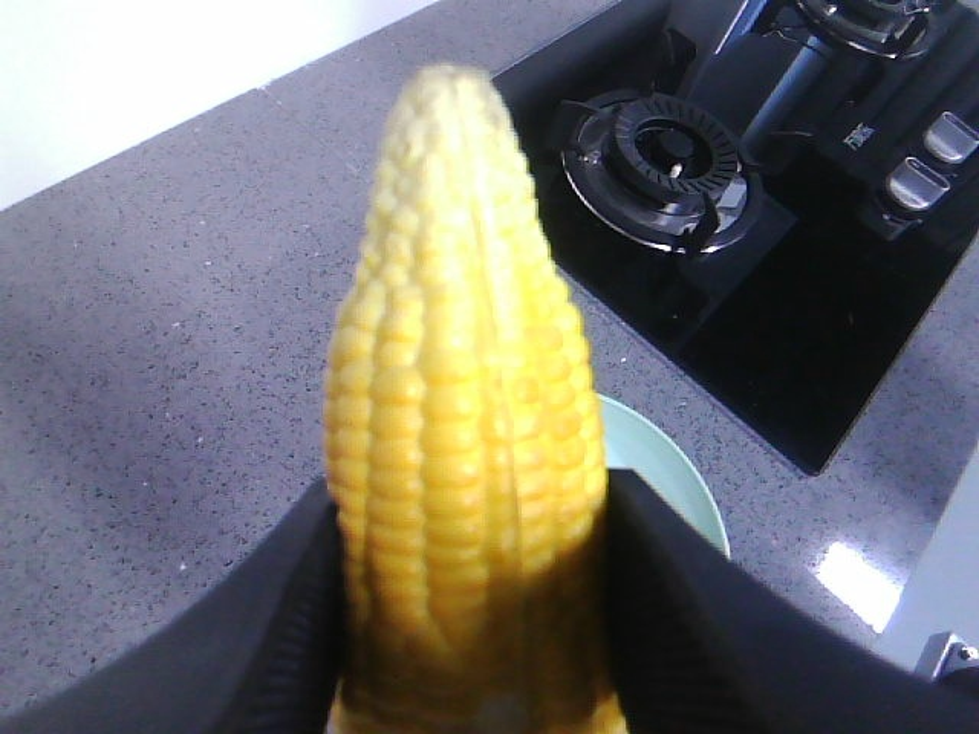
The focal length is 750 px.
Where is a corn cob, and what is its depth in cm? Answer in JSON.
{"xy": [461, 461], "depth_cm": 9.6}
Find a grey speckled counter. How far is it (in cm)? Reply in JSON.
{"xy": [155, 352], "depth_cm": 47.4}
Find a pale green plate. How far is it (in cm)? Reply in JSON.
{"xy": [666, 476], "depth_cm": 48.4}
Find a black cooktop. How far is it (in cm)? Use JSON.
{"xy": [765, 321], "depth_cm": 59.1}
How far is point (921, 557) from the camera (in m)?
0.514
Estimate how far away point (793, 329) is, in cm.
59.3
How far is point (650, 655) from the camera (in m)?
0.070
